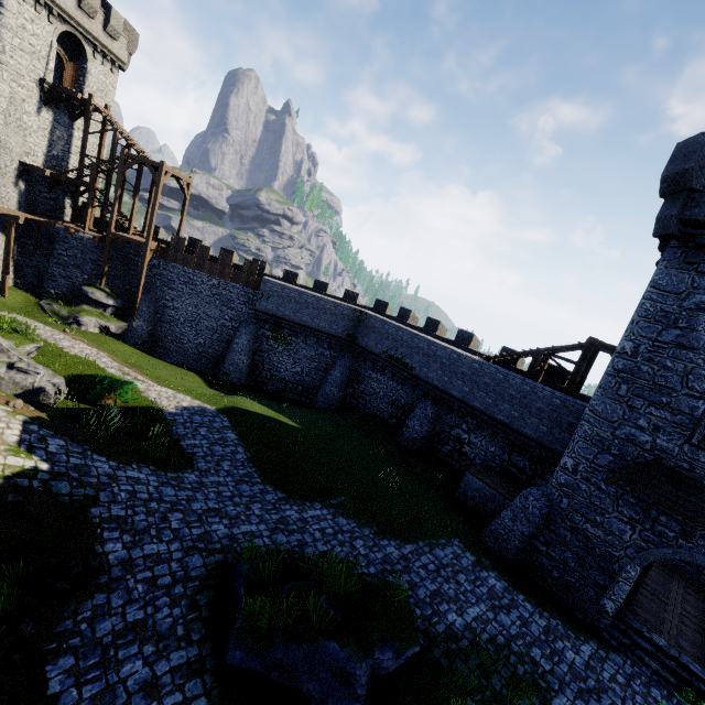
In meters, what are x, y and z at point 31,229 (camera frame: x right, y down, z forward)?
(-24.27, -9.28, 26.64)

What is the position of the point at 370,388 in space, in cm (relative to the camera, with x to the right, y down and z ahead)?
(138, 271, 2669)

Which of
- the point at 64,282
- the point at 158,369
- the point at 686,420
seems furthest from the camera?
the point at 64,282

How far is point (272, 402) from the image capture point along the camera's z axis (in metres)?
25.7

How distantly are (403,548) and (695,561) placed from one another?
30.3 ft

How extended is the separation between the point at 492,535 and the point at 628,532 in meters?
4.83

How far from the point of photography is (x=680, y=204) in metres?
11.8

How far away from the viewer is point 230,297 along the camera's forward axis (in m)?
28.3

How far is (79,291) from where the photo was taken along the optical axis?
2733 cm

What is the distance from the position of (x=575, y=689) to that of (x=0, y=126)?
41.4 m

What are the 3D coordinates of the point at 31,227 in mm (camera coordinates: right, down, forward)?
(-24254, -9444, 26625)

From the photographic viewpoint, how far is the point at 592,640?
39.4 ft

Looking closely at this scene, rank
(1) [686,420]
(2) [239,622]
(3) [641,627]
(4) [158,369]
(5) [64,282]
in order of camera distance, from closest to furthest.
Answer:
(2) [239,622] → (1) [686,420] → (3) [641,627] → (4) [158,369] → (5) [64,282]

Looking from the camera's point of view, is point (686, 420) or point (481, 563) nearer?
point (686, 420)

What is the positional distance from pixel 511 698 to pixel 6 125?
40.0 m

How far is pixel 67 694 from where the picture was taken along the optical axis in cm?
655

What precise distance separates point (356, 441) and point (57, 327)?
70.2 feet

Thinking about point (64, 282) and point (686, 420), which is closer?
point (686, 420)

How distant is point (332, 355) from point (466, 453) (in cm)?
1288

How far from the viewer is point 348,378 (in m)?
28.4

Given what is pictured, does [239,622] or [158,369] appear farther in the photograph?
[158,369]

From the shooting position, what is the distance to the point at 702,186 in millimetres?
11406

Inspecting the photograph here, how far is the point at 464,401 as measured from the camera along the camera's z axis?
67.6ft
